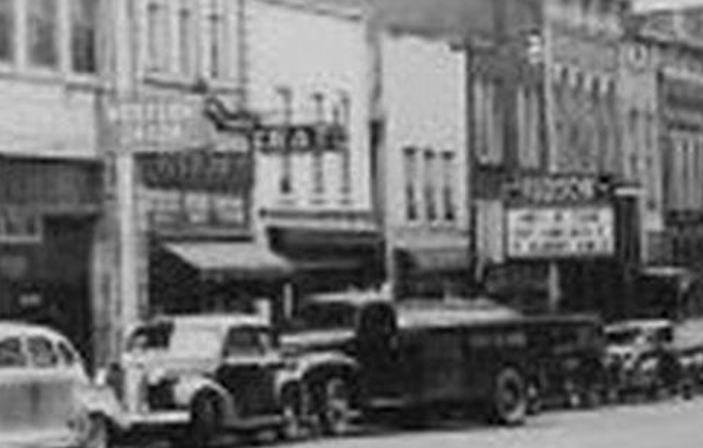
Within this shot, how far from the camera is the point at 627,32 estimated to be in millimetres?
75134

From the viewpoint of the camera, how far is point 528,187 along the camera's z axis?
60732mm

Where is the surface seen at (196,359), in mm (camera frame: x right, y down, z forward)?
(-2139, 1868, 33656)

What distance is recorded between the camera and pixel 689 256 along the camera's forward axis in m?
78.8

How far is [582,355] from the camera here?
44.0 metres

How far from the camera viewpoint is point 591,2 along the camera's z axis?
72.4m

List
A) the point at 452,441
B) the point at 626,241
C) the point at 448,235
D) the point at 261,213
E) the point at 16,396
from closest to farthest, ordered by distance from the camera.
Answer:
the point at 16,396
the point at 452,441
the point at 261,213
the point at 448,235
the point at 626,241

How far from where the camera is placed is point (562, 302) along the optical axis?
67093 mm

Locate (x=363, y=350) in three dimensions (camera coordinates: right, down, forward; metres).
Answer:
(0.19, 1.93, 37.23)

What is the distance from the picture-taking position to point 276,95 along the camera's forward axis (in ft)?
168

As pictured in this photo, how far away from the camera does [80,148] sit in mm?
43541

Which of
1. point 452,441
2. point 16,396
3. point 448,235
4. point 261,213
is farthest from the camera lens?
point 448,235

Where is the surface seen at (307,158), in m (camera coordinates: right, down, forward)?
(-0.94, -1.39, 51.87)

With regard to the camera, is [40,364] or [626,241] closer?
[40,364]

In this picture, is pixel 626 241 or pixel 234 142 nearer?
pixel 234 142

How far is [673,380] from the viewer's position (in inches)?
2018

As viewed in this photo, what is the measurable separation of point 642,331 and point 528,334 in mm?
11290

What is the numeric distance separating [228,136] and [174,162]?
162 cm

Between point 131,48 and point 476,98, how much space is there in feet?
60.6

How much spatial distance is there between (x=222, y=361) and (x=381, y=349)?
4242 mm

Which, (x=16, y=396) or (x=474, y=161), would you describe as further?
(x=474, y=161)

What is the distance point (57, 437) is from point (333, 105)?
25056 millimetres

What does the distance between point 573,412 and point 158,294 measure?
8115 mm
